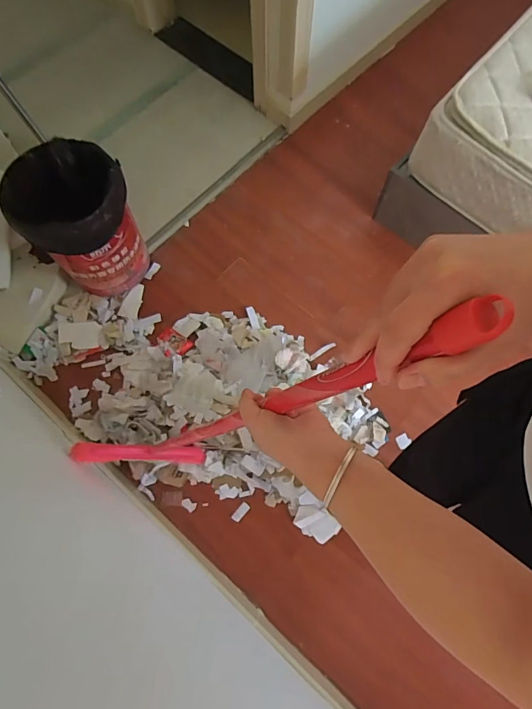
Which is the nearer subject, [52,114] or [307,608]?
[307,608]

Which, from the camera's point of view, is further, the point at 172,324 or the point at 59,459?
the point at 172,324

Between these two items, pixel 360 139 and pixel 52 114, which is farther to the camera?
pixel 52 114

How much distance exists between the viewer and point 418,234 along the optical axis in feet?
4.60

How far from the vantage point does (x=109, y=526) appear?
1006 mm

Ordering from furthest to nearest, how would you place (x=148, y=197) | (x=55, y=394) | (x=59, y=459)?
(x=148, y=197) → (x=55, y=394) → (x=59, y=459)

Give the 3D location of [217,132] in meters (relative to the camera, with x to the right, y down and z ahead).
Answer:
(-0.202, -0.936, 1.720)

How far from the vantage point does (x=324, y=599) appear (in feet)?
3.63

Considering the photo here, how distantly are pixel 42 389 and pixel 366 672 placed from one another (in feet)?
4.24

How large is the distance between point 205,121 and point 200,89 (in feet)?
0.42

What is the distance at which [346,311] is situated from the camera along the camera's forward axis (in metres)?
1.41

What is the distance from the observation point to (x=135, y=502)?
1.14 meters

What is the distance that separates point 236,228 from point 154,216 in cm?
43.8

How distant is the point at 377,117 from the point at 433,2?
3.135ft

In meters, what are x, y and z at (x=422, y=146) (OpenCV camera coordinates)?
(0.482, -0.635, 1.218)

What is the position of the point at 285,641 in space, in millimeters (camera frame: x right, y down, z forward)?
(54, 788, 1064)

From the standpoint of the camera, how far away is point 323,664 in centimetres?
105.7

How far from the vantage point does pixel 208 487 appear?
1.22 metres

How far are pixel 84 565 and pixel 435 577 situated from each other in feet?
2.86

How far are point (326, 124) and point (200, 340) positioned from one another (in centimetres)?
110.5

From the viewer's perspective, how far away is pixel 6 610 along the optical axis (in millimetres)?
750

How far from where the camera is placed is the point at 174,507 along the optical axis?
1.19 metres

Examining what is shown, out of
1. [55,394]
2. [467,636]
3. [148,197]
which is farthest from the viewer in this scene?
[148,197]
